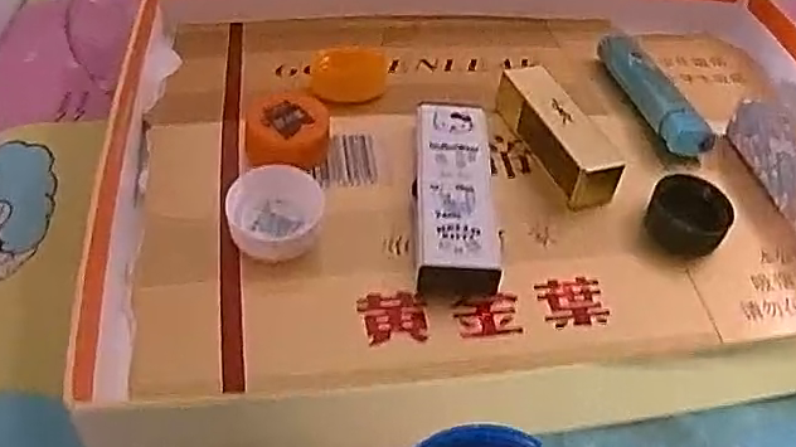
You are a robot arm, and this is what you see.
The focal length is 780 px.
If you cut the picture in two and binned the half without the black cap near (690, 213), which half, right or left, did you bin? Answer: Left
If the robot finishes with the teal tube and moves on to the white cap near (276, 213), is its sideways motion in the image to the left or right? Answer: Left
